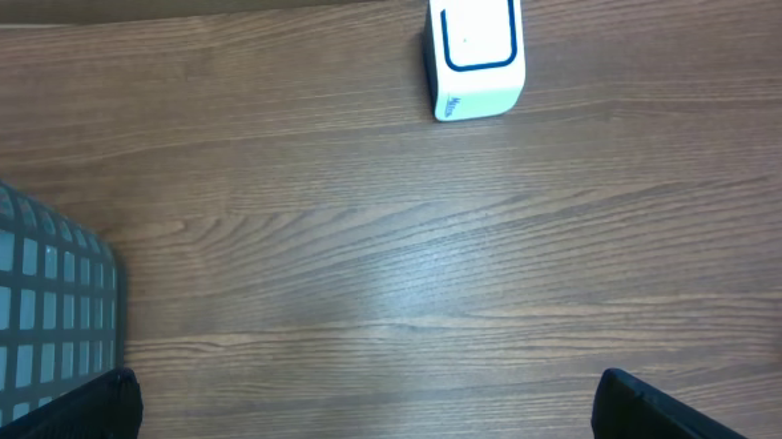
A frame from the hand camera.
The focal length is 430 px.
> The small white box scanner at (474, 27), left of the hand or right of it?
Right.
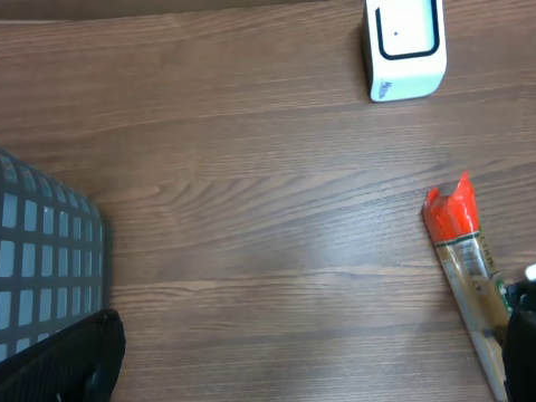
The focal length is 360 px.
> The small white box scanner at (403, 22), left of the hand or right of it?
Right.
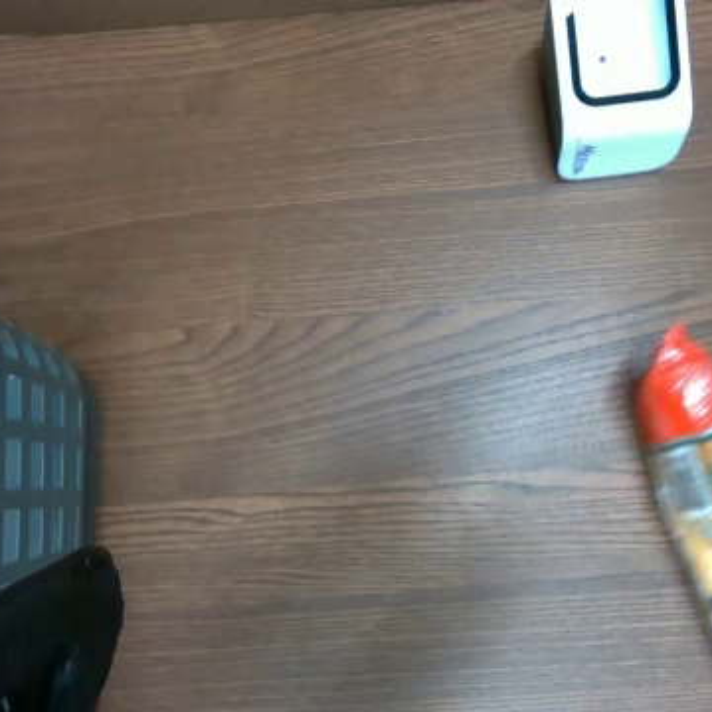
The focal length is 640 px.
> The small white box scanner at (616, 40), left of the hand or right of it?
Right.
